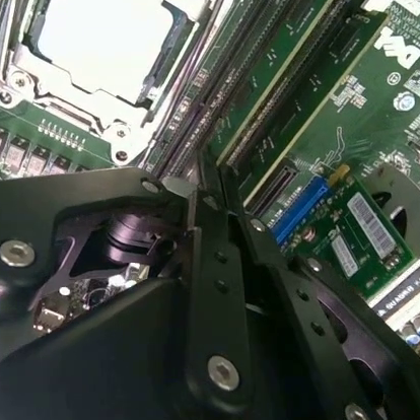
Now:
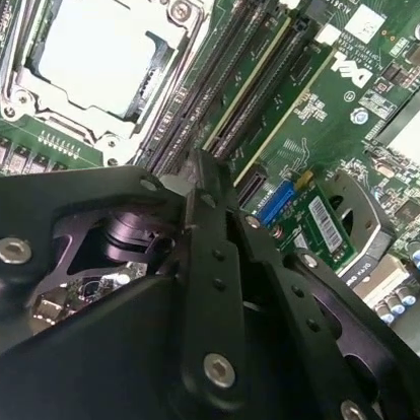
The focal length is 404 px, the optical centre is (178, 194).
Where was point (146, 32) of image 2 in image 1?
[162, 2]
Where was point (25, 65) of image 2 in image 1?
[23, 42]
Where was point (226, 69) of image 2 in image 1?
[253, 47]
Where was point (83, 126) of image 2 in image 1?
[89, 113]
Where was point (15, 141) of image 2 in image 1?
[12, 131]
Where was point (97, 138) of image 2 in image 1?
[105, 127]
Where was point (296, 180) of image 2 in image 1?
[329, 175]
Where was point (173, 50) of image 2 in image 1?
[194, 23]
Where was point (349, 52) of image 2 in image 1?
[396, 26]
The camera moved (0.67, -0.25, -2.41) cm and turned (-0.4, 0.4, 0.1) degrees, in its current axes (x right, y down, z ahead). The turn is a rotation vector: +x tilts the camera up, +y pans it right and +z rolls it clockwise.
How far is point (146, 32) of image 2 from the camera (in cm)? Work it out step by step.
In image 1: (162, 2)
Lens distortion: small
Without the rotation = (162, 2) rotated by (0.4, -0.4, -0.1) degrees = (159, -1)
Shift in y = -1 − 32 = -33 px
Pixels from centre = -1 − 194 = -195 px
Depth = (focal length × move down − pixels from centre × move ahead) ÷ shift = (404 × (-0.25) − (-195) × (-2.41)) ÷ (-33) = (-101 − 469.95) ÷ (-33) = -570.95 ÷ (-33) = 17.3 cm
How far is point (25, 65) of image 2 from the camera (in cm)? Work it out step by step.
In image 1: (23, 42)
Lens distortion: small
Without the rotation = (23, 42) rotated by (0.4, -0.4, -0.1) degrees = (19, 39)
Shift in y = 39 − 65 = -26 px
Pixels from centre = 39 − 194 = -155 px
Depth = (focal length × move down − pixels from centre × move ahead) ÷ shift = (404 × (-0.25) − (-155) × (-2.41)) ÷ (-26) = (-101 − 373.55) ÷ (-26) = -474.55 ÷ (-26) = 18.3 cm
